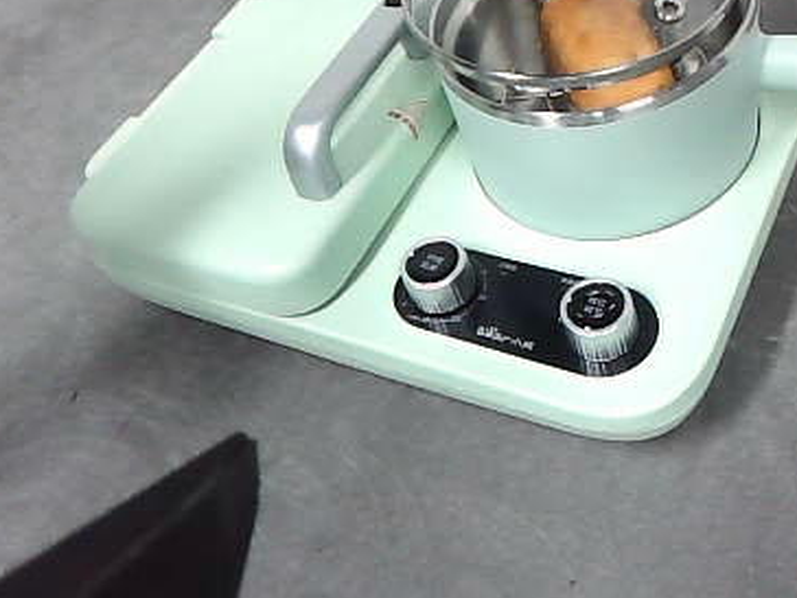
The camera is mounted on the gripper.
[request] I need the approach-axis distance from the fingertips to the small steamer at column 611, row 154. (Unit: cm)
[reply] 31.3 centimeters
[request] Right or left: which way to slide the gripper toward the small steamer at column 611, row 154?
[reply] Right
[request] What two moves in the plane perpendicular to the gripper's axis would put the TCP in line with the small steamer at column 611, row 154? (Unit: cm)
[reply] 3.5 centimeters to the right, then 5.6 centimeters down
